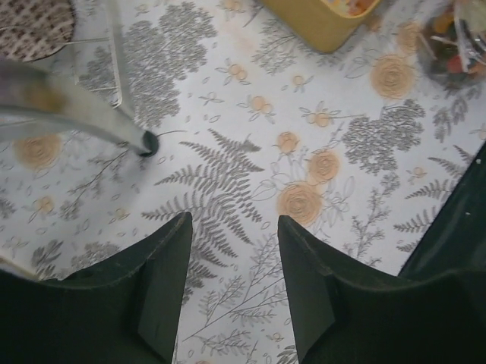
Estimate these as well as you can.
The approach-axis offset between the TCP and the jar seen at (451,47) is 6.6 in.
